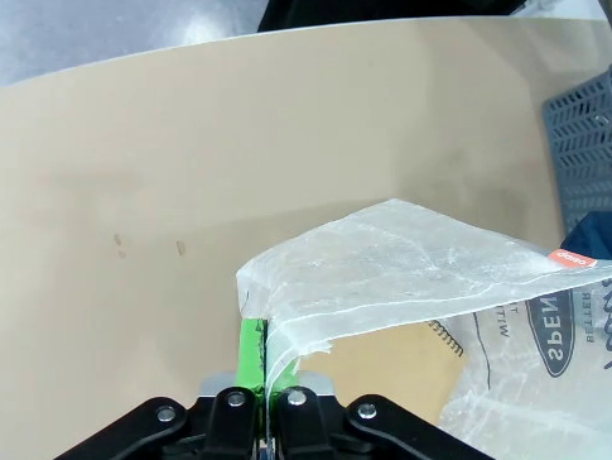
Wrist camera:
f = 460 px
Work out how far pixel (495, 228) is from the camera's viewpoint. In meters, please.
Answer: 0.48 meters
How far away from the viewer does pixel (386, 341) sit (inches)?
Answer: 16 inches
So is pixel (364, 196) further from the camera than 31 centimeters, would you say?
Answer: yes
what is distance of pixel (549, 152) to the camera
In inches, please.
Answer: 20 inches
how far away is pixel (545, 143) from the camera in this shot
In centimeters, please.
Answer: 50 centimeters
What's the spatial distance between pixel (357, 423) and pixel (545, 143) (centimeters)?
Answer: 51 centimeters
